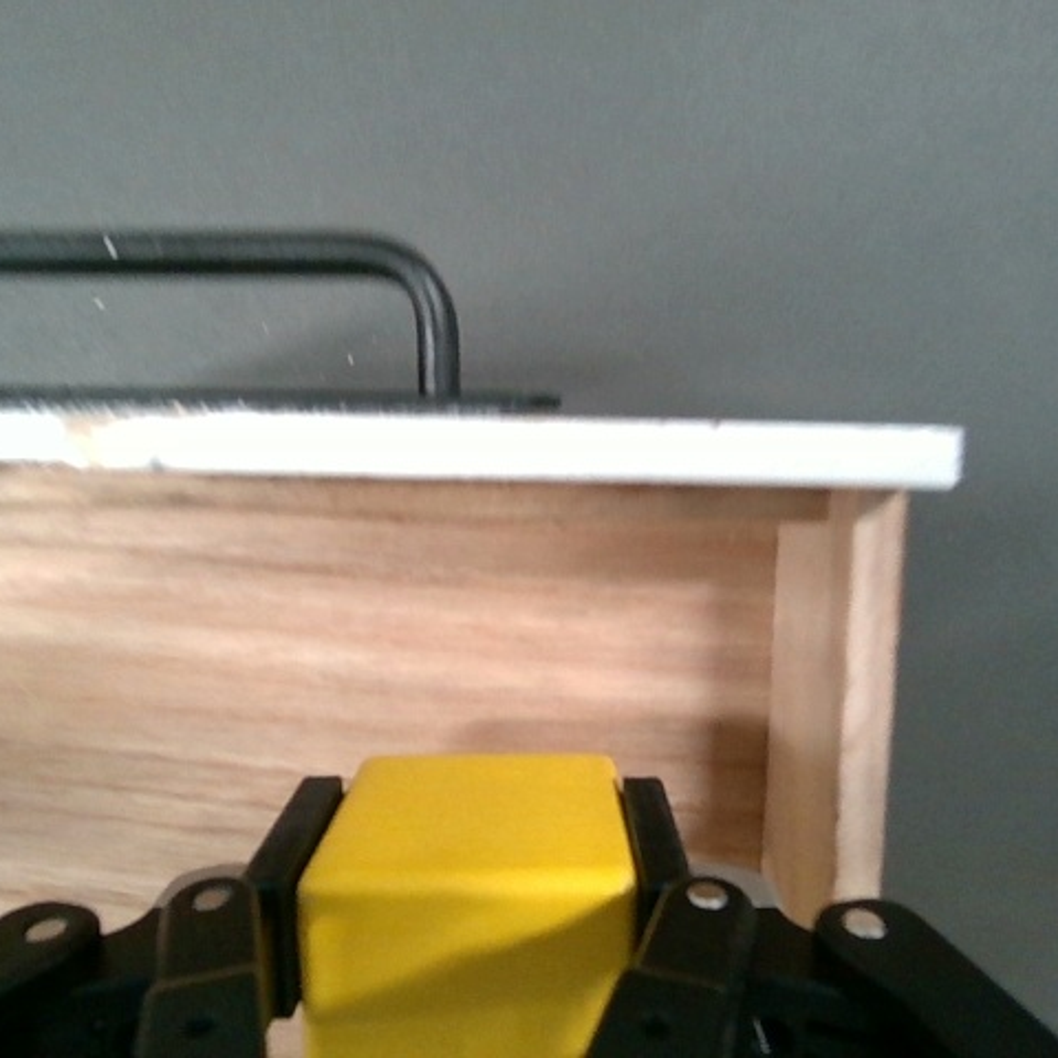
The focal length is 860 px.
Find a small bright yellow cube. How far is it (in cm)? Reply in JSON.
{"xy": [466, 891], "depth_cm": 11.9}
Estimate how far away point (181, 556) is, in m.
0.215
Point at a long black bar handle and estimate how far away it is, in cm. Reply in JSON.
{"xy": [228, 258], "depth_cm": 16.9}
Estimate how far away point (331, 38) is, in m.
0.291
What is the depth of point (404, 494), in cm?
20.9
